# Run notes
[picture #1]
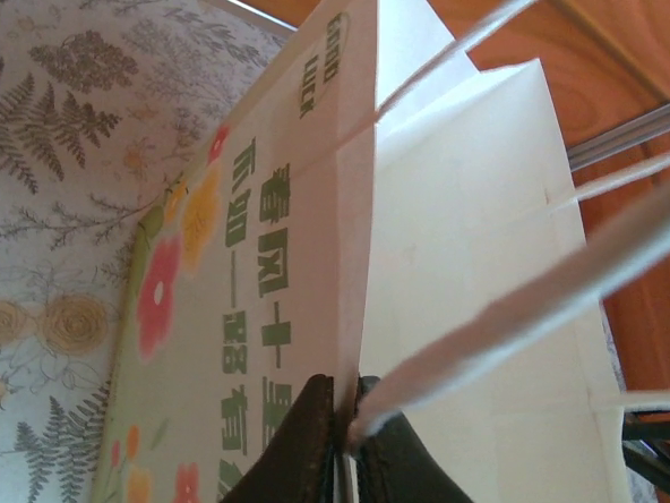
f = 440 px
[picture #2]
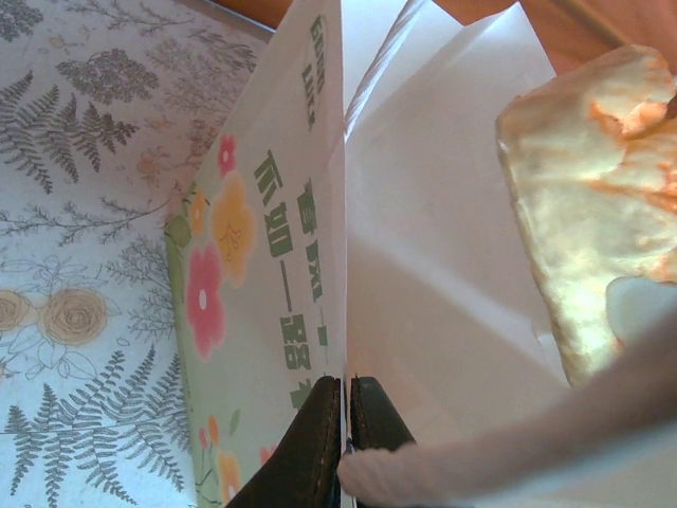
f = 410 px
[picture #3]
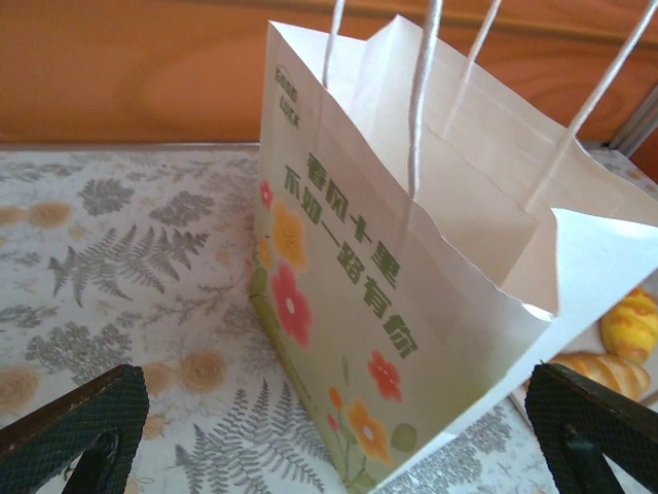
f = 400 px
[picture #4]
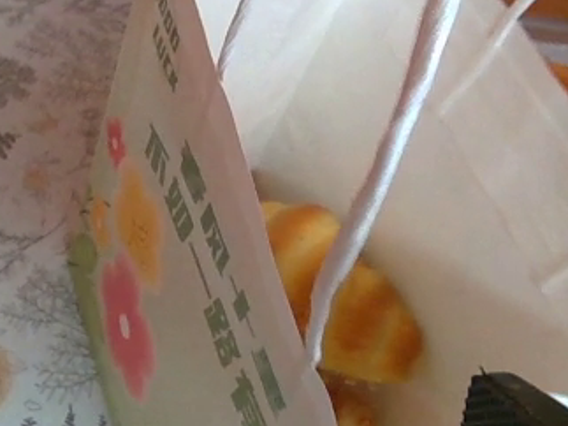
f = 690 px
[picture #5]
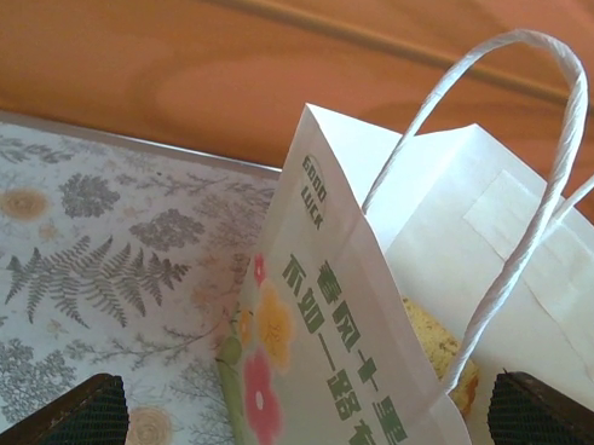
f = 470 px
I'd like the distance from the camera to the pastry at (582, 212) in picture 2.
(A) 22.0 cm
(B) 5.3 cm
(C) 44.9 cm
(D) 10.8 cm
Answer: D
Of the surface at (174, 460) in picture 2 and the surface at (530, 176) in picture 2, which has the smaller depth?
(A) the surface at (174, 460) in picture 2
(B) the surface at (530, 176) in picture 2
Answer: B
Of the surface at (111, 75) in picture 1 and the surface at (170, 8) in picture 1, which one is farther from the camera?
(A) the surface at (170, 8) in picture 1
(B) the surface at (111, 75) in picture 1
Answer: A
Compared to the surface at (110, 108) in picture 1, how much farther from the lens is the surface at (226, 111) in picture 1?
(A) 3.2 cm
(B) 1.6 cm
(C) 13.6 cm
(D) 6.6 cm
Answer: D
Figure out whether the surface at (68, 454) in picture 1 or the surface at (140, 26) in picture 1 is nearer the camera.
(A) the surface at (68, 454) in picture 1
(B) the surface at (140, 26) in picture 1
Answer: A
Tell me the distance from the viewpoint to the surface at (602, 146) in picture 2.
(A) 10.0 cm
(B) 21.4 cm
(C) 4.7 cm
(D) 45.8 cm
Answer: A
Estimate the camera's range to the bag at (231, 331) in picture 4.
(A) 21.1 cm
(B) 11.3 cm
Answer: A
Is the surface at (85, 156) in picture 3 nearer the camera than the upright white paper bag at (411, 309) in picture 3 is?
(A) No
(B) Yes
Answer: A
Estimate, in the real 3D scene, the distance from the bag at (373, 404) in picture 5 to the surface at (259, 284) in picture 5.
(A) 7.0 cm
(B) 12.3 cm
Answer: B
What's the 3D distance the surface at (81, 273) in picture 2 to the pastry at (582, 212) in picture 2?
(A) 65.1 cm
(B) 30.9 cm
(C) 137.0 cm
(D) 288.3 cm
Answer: B
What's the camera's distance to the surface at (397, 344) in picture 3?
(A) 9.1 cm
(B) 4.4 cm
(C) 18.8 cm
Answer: C
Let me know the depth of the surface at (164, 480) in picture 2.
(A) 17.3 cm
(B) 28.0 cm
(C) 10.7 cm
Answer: B
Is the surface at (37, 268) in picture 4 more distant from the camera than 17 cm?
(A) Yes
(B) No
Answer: A
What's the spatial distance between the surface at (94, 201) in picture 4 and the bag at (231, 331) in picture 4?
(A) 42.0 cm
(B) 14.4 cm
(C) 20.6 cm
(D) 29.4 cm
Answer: B
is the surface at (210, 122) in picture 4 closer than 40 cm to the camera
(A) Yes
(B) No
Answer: A
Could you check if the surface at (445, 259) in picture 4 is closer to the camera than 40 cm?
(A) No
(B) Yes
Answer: B
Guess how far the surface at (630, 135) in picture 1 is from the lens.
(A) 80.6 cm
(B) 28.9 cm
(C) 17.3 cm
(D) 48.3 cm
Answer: A
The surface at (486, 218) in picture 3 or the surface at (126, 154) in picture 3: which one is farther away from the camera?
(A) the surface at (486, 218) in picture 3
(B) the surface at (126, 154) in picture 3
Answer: B
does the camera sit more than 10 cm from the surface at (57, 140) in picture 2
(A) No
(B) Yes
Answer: B
